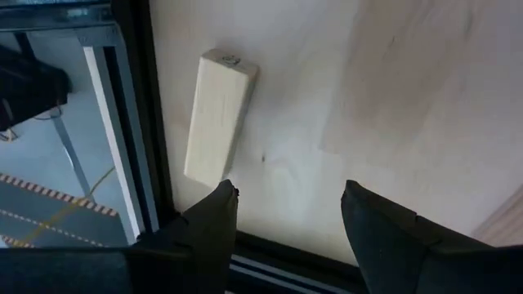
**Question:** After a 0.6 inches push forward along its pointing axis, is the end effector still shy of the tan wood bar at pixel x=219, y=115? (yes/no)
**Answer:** Yes.

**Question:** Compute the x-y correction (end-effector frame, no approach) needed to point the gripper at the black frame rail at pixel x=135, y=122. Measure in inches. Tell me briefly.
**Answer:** Roughly 3.1 inches to the left and 0.8 inches up.

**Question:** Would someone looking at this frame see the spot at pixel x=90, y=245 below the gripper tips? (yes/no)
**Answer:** Yes.

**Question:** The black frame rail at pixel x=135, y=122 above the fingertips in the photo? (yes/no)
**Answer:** Yes.

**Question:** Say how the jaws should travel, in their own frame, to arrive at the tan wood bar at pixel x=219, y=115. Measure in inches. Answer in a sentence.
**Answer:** Shift 1.2 inches to the left, 1.1 inches up and 1.2 inches forward.

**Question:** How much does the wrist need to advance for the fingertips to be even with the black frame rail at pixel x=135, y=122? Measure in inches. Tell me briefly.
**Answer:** 1.7 inches along the approach axis.

